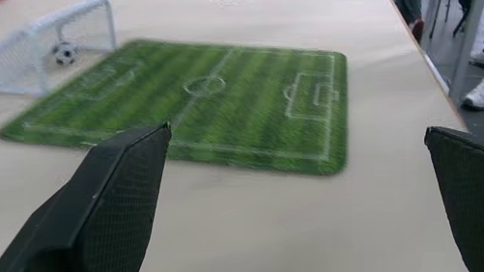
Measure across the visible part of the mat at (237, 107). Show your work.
Physical size ≈ 23.1 cm
Edge pixels: (46, 95), (347, 114)
Apparent size = √((347 - 46)² + (114 - 95)²) = 302 px
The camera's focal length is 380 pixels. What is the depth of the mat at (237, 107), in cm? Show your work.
Depth = focal length · physical size / apparent size = 380 · 23.1 / 302 = 29.1 cm
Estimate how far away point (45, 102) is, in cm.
28.4
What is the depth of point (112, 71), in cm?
33.7
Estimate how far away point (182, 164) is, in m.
0.22
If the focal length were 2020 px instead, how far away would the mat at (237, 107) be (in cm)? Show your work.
Depth = focal length · physical size / apparent size = 2020 · 23.1 / 302 = 154.5 cm
